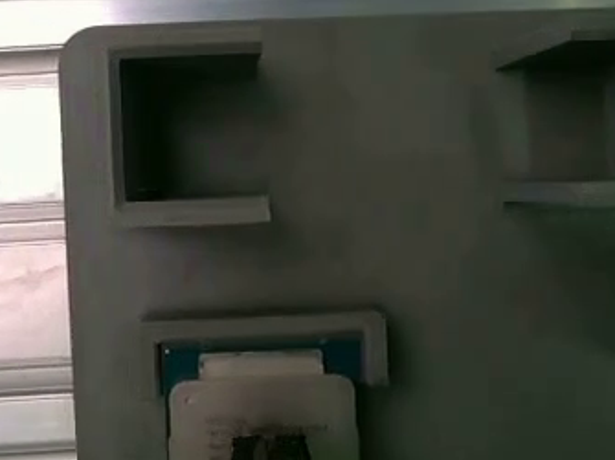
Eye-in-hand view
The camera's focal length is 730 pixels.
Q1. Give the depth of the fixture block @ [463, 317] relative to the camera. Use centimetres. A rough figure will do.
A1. 19

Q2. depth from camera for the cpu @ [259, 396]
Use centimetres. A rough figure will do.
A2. 17

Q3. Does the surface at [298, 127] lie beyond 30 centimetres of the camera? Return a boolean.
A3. False

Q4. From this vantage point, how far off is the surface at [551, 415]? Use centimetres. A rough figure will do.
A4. 19

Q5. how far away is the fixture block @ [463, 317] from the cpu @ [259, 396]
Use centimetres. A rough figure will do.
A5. 6

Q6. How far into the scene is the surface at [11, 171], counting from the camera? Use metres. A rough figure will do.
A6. 0.18

